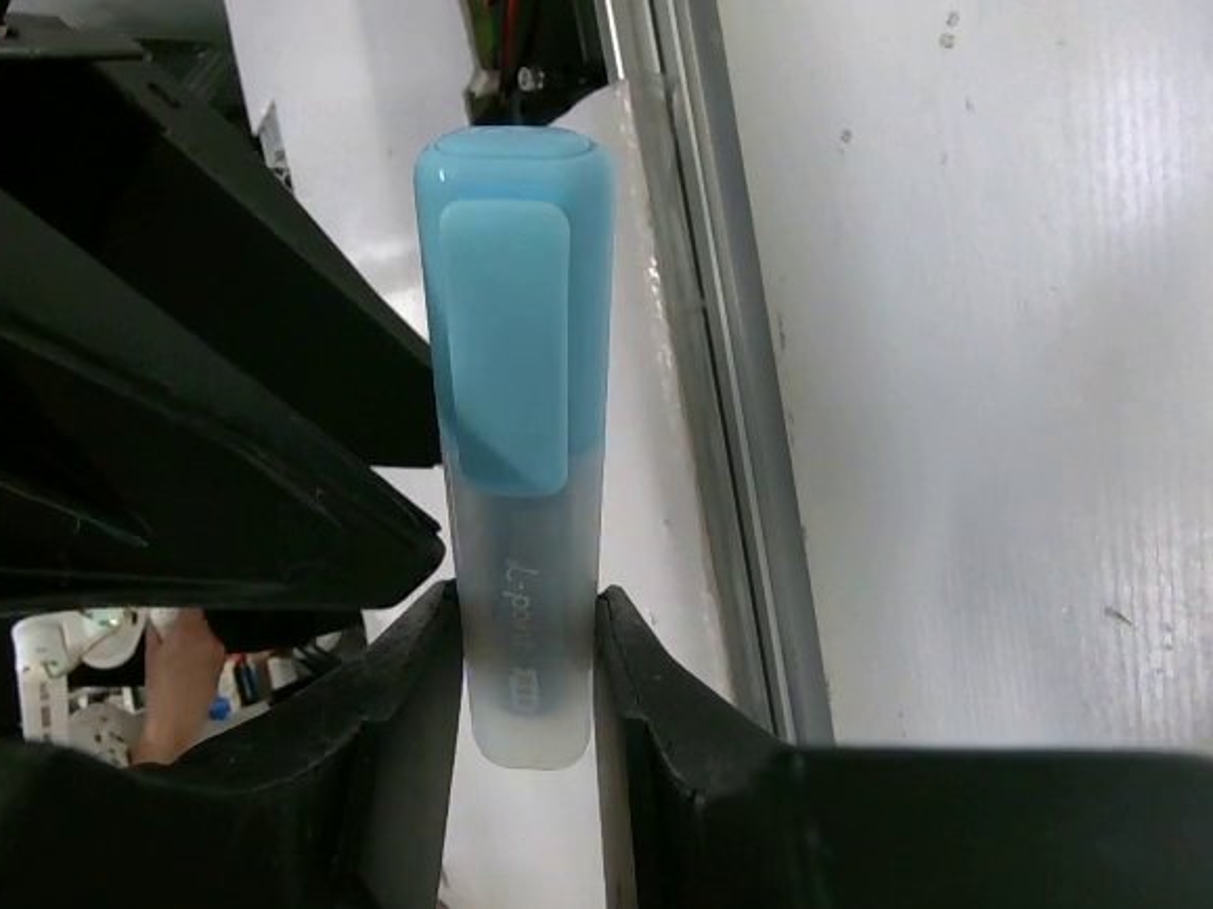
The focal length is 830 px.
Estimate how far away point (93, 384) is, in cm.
8.6
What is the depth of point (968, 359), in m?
0.238
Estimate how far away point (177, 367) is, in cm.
8.8
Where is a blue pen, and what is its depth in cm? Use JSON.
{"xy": [516, 204], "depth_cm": 8.9}
